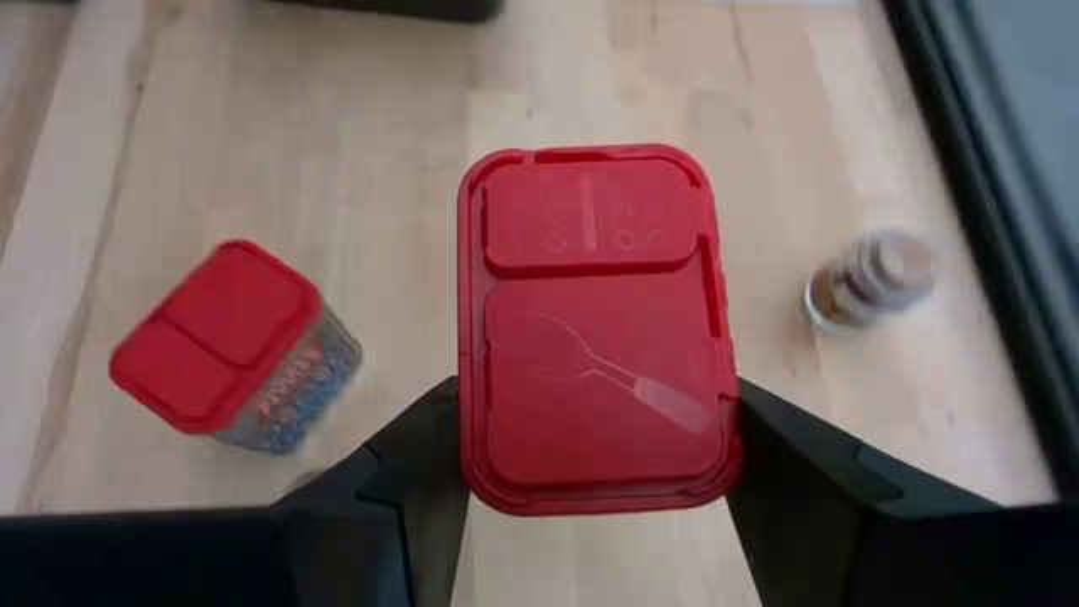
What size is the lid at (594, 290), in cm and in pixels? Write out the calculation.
Real size ≈ 6.3 cm
Endpoints: (589, 149), (603, 511)
Apparent size = √((603 − 589)² + (511 − 149)²) = 362 px
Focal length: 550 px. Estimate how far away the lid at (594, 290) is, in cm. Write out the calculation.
Distance from the camera = focal length × real size / apparent size = 550 × 6.3 / 362 = 9.6 cm
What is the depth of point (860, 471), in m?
0.068
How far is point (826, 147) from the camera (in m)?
0.345
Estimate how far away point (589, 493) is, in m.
0.085
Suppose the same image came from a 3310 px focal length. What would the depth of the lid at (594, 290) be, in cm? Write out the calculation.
Distance from the camera = focal length × real size / apparent size = 3310 × 6.3 / 362 = 57.6 cm
